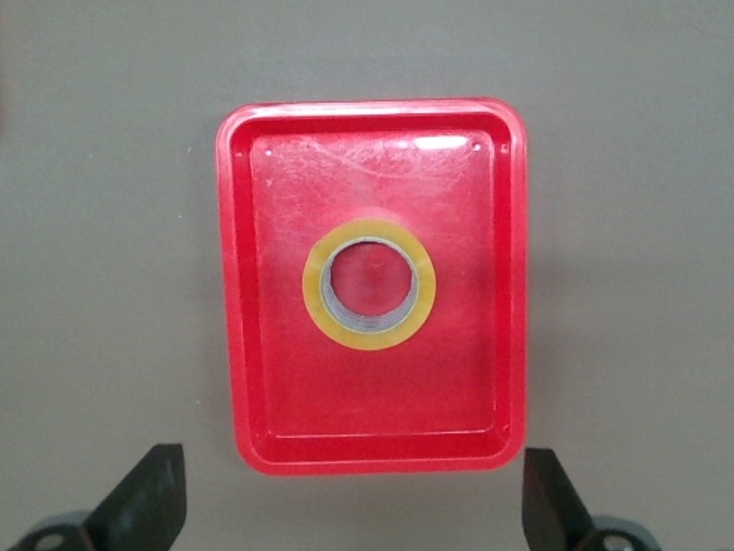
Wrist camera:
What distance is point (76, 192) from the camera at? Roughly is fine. Approximately 53 centimetres.
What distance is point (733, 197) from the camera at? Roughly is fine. Approximately 50 centimetres.
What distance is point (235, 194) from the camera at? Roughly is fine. Approximately 50 centimetres.
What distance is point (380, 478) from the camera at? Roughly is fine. Approximately 57 centimetres.
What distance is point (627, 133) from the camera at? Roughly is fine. Approximately 50 centimetres.
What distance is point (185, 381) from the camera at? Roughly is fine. Approximately 56 centimetres.
